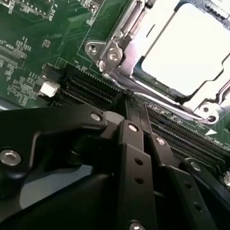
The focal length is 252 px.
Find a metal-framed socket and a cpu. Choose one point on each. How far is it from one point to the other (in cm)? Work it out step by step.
Metal-framed socket: pixel (121, 40), depth ≈ 14.4 cm
Cpu: pixel (188, 49), depth ≈ 14.2 cm
Offset in the image plane ≈ 3.8 cm
Depth offset = 14.4 − 14.2 = 0.2 cm
Distance = √(offset in the image plane² + depth offset²) = √(3.8² + 0.2²) = 3.8 cm
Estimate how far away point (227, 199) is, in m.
0.11
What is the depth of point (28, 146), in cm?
8.1
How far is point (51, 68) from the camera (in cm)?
14.2
